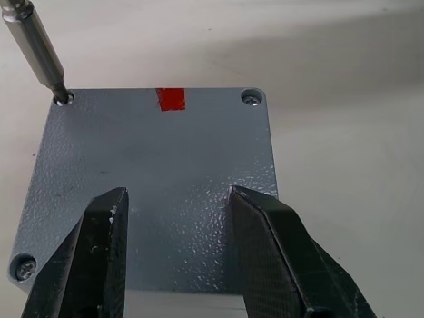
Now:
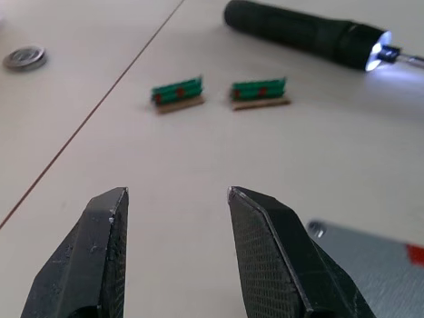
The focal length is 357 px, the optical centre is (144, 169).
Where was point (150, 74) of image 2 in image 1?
out of view
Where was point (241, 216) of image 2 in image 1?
on the gripper
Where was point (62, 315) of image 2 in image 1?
on the gripper
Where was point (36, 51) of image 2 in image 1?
out of view
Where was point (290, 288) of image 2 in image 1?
on the gripper
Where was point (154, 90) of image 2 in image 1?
out of view
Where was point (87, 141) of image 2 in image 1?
out of view
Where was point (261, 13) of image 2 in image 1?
out of view
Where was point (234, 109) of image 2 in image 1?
out of view
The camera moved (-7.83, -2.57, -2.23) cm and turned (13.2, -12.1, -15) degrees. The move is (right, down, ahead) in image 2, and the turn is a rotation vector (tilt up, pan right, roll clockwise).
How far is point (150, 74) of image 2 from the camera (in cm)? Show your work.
Same point in image 1: out of view, so can't triangulate
Estimated depth ≈ 36.8 cm
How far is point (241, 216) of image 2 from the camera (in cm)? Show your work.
Same point in image 1: it moves with the camera, so can't triangulate
Estimated depth ≈ 8.9 cm
